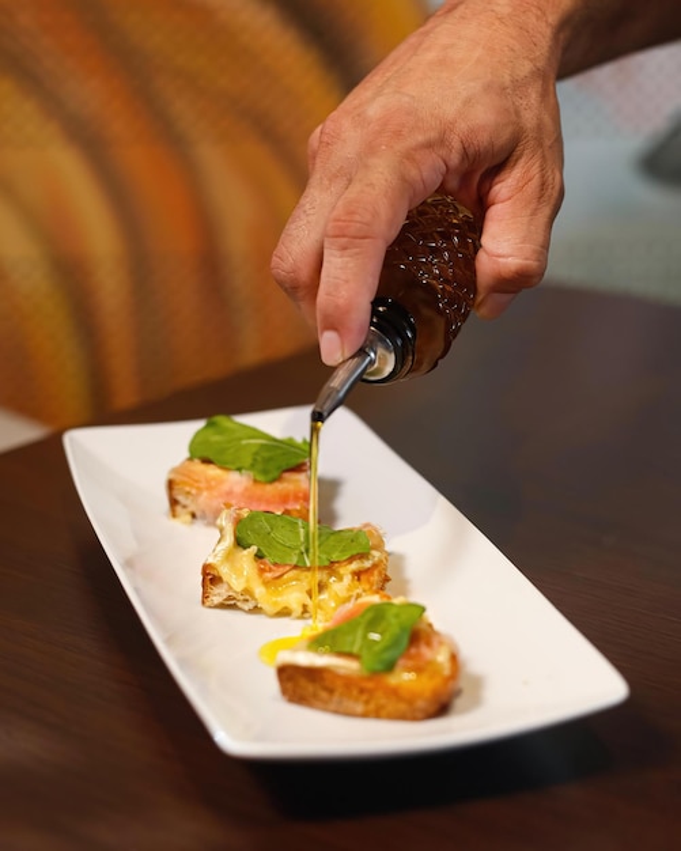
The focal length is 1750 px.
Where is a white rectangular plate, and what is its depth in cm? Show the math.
Location: (423, 571)
Edges: (80, 498), (623, 698)
Size in pixels = sqrt((623 - 80)^2 + (698 - 498)^2) = 579 px
Real size ≈ 22.3 cm
Depth = focal length * real size / size in pixels = 1750 * 22.3 / 579 = 67.4 cm
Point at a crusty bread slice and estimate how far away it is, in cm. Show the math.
Location: (286, 579)
Edges: (201, 574), (388, 579)
Size in pixels = sqrt((388 - 201)^2 + (579 - 574)^2) = 187 px
Real size ≈ 7.4 cm
Depth = focal length * real size / size in pixels = 1750 * 7.4 / 187 = 69.3 cm
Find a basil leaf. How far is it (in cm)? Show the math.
Location: (297, 540)
Edges: (237, 532), (370, 548)
Size in pixels = sqrt((370 - 237)^2 + (548 - 532)^2) = 134 px
Real size ≈ 5.4 cm
Depth = focal length * real size / size in pixels = 1750 * 5.4 / 134 = 70.5 cm
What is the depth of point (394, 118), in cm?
71.0
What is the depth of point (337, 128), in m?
0.73
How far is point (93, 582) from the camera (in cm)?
71.9
